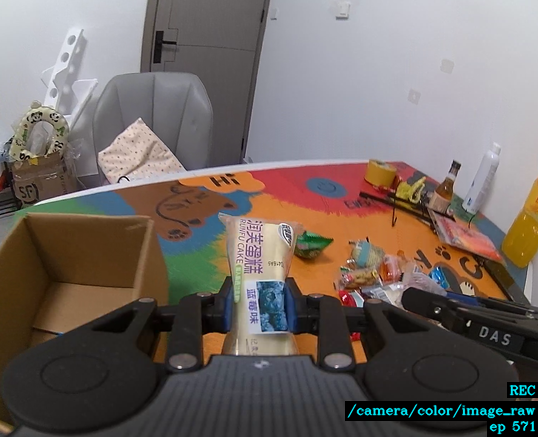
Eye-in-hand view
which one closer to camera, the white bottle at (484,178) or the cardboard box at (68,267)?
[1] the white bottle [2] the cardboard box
[2]
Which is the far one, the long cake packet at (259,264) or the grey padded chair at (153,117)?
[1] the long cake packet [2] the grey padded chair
[2]
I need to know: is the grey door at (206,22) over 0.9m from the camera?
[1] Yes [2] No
[1]
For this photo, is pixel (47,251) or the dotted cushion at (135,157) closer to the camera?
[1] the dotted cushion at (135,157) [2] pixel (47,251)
[2]
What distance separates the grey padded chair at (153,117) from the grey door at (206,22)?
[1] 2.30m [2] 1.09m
[2]
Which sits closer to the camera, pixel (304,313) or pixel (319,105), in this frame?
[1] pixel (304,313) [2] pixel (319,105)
[1]
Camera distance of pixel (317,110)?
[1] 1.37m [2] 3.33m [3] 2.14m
[1]
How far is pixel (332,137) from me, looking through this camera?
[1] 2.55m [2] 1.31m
[2]
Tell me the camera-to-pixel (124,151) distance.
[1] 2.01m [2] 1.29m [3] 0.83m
[3]
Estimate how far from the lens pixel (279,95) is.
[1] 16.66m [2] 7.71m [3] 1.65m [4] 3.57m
[3]
